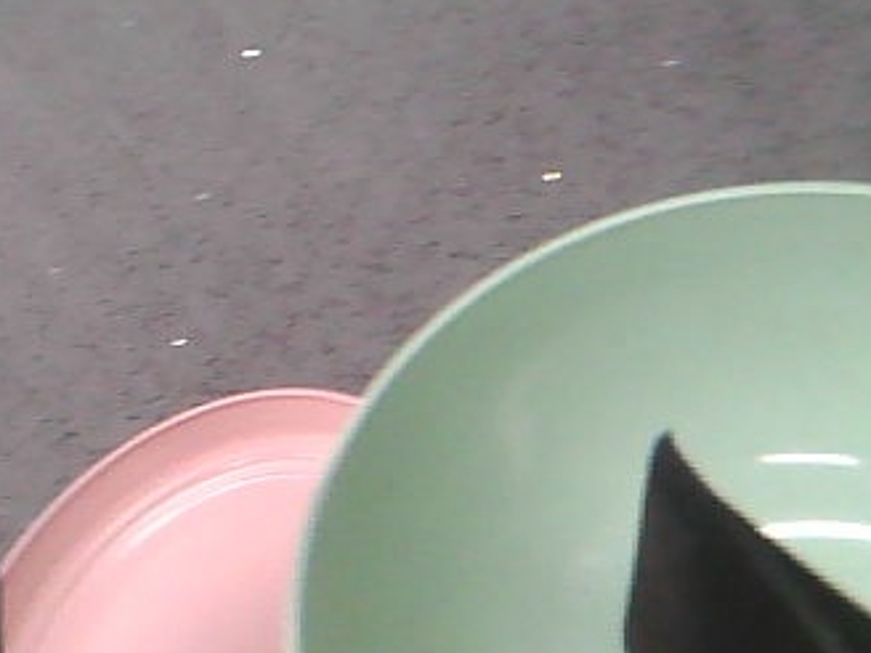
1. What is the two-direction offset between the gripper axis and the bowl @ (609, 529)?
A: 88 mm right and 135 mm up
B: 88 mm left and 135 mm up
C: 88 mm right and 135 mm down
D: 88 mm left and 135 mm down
C
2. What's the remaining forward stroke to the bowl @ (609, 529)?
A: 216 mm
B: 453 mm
A
